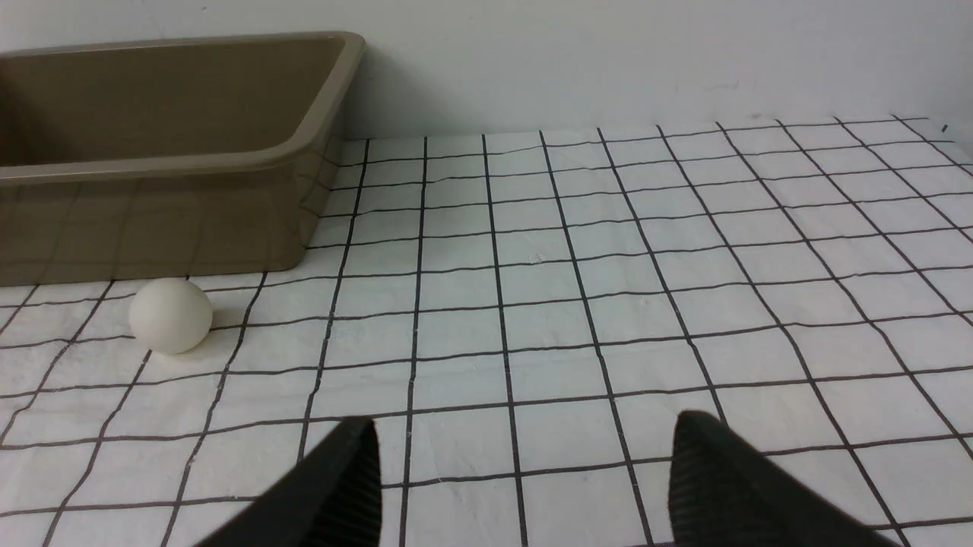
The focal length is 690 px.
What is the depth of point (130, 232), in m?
0.397
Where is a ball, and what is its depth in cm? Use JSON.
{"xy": [170, 310], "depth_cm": 35.2}
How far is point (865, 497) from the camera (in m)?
0.273
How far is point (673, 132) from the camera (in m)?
0.559
